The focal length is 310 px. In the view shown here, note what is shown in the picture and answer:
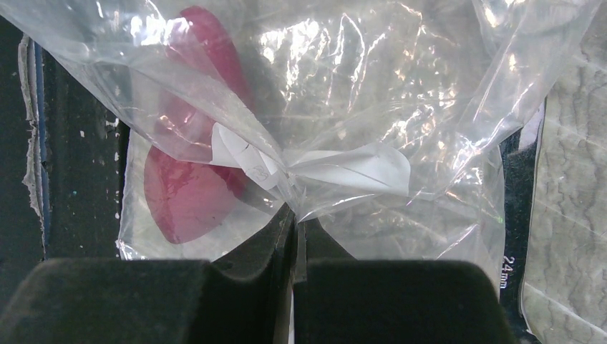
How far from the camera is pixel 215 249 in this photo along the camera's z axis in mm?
188

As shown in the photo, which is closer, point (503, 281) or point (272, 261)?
point (272, 261)

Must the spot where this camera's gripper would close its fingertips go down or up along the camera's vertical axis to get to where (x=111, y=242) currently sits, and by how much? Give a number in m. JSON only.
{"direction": "down", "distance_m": 0.031}

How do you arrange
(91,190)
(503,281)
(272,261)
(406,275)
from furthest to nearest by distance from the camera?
(91,190)
(503,281)
(272,261)
(406,275)

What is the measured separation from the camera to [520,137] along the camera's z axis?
0.148m

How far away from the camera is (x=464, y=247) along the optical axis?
15.7 centimetres

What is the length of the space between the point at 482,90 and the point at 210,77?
12.6 cm

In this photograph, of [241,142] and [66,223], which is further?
[66,223]

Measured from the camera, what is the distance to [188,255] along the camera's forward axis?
197 mm

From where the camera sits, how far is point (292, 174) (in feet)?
0.487

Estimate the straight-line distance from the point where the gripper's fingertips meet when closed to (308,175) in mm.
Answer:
17

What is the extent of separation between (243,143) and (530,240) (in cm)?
14.8

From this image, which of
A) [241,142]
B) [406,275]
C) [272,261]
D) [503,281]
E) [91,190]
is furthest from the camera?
[91,190]

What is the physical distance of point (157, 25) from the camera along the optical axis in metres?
0.169

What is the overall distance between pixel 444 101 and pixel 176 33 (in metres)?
0.130

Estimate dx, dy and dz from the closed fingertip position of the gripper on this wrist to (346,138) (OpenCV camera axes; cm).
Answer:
(2.6, -3.6, 1.9)

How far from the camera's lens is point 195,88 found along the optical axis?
0.443 feet

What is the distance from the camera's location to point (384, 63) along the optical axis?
158mm

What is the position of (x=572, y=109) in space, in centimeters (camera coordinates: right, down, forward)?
(12.2, -2.8, 14.2)

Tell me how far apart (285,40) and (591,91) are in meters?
0.148

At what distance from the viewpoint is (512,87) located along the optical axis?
14.3 centimetres

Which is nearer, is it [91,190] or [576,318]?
[576,318]

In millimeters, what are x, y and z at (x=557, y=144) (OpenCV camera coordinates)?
(118, -12, 146)

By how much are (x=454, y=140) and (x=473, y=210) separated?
0.036 meters

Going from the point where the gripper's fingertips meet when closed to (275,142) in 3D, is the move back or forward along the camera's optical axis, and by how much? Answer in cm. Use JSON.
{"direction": "forward", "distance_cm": 1.9}

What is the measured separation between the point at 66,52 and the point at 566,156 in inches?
10.17

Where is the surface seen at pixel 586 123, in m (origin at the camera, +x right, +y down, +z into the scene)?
(0.128, -0.022, 0.142)
